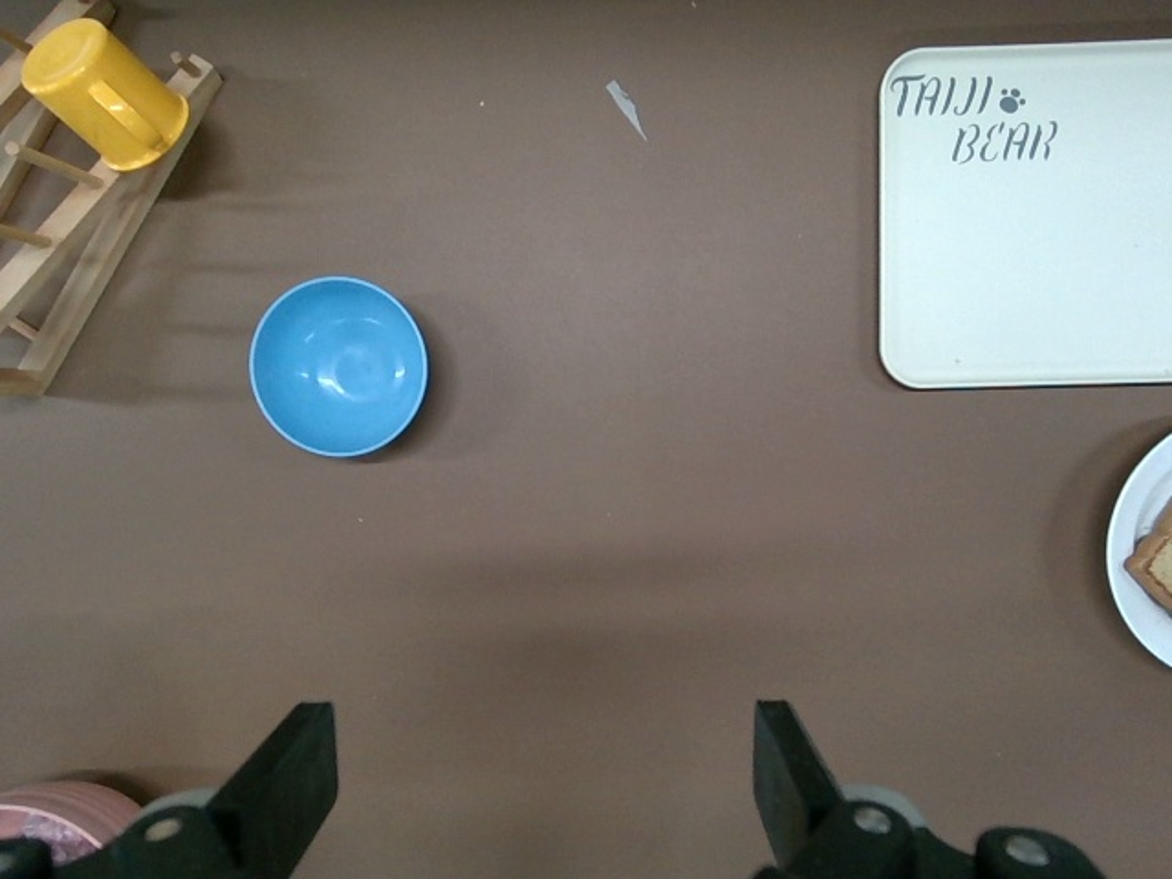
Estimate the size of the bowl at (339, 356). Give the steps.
Actual size ≈ 13.6 cm
Opposite edges: (338, 277), (338, 456)
Apparent size = 456 - 277 = 179 px
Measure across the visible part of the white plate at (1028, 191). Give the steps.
Actual size ≈ 26.4 cm
Opposite edges: (1025, 46), (1025, 383)
Apparent size = 383 - 46 = 337 px
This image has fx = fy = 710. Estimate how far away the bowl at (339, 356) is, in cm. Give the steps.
Distance from the camera = focal length · actual size / apparent size = 710 · 13.6 / 179 = 53.9 cm
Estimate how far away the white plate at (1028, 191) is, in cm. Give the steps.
Distance from the camera = focal length · actual size / apparent size = 710 · 26.4 / 337 = 55.6 cm
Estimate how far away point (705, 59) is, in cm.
55.8
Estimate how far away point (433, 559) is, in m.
0.59
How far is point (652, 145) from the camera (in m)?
0.56
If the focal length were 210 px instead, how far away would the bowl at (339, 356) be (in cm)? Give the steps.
Distance from the camera = focal length · actual size / apparent size = 210 · 13.6 / 179 = 16.0 cm
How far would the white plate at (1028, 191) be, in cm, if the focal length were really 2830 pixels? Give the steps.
Distance from the camera = focal length · actual size / apparent size = 2830 · 26.4 / 337 = 221.7 cm
